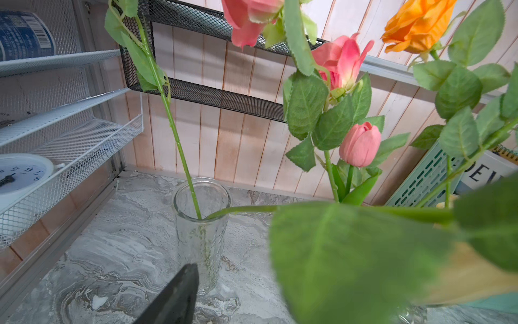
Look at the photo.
Sweeping your eyes across from the left edge, would the orange rose @ (x=418, y=26) be seen after or before the midpoint? Answer: after
Would the orange rose @ (x=418, y=26) be in the half of this photo touching the neighbouring image if the neighbour went on the right? Answer: yes
